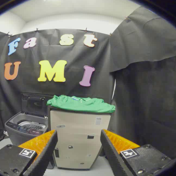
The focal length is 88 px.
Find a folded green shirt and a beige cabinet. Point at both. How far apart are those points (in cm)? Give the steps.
Folded green shirt: pixel (81, 104), depth ≈ 56.2 cm
Beige cabinet: pixel (78, 139), depth ≈ 52.5 cm
Offset across the image ≈ 27.6 cm
Depth offset = 56.2 - 52.5 = 3.7 cm
Straight-line distance = √(offset across the image² + depth offset²) = √(27.6² + 3.7²) = 27.8 cm
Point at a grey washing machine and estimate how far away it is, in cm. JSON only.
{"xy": [26, 128], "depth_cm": 53.3}
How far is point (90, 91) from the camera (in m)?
1.13
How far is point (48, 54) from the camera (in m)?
0.96
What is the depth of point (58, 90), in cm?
107.0
